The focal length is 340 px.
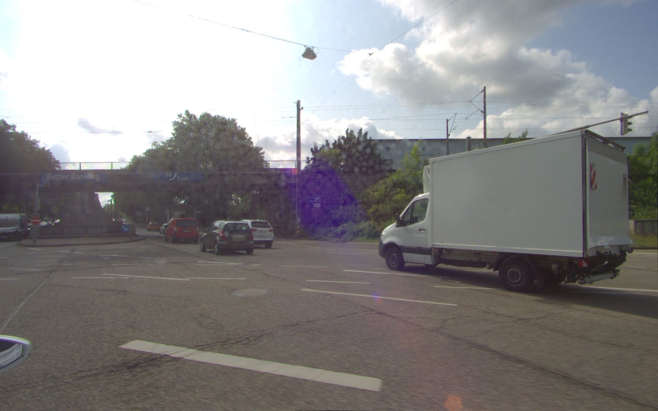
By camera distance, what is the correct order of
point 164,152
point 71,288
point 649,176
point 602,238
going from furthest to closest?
point 164,152, point 649,176, point 71,288, point 602,238

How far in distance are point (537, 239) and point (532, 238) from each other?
103mm

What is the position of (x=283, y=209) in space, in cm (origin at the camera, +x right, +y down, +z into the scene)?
(-469, -26, 3450)

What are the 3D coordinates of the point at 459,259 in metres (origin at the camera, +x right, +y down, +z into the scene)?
(3.40, 1.20, 8.82)

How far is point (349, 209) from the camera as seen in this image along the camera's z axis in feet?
97.2

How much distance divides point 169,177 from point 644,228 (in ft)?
131

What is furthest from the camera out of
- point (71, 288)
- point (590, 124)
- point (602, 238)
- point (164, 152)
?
point (164, 152)

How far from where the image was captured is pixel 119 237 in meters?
34.3

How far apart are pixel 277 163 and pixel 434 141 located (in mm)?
35995

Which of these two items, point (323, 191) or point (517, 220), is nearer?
point (517, 220)

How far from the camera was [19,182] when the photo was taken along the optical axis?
117ft

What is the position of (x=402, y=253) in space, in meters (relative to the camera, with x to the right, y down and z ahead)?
(2.12, 1.16, 9.71)

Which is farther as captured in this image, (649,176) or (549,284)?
(649,176)

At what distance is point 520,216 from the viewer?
22.9 ft

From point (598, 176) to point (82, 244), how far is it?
101 ft

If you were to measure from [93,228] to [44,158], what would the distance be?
62.7 metres

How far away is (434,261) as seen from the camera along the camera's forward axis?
30.9 feet

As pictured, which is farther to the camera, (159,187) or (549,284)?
(159,187)

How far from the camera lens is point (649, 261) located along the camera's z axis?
43.7 ft

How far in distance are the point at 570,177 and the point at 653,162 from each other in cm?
2875

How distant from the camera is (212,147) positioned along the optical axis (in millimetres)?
64239

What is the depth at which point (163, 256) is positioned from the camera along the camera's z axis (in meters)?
16.7

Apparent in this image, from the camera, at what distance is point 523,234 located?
6.90 metres
